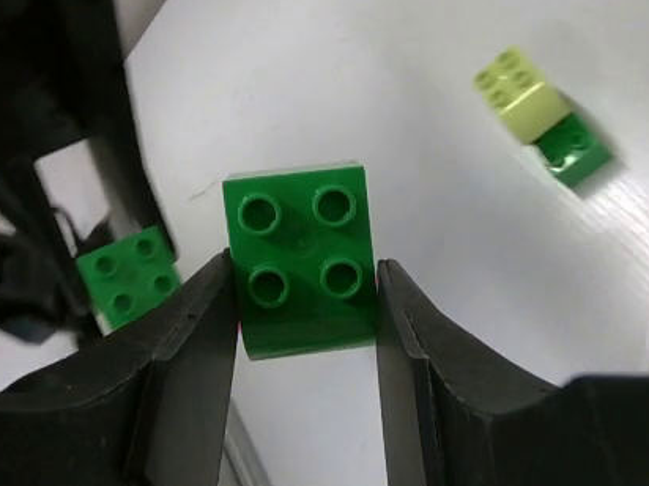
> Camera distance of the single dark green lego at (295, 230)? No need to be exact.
14cm
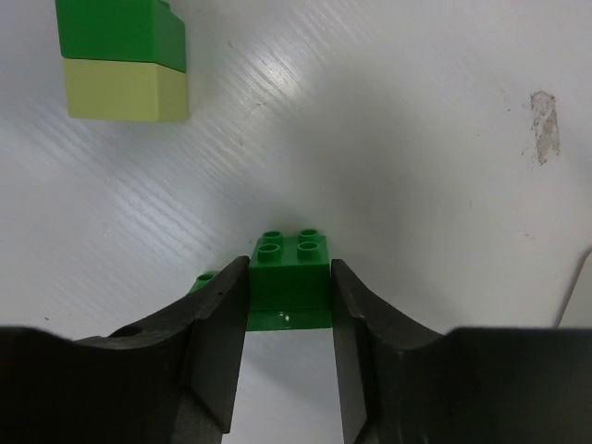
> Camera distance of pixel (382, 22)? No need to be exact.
14cm
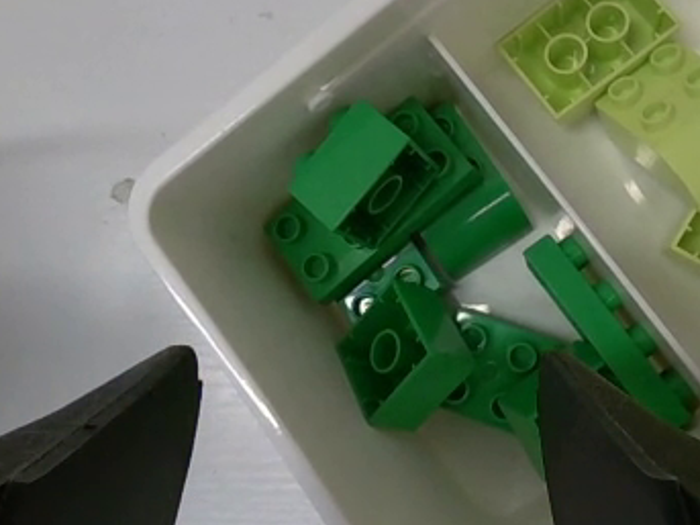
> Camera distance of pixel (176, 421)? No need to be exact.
14cm
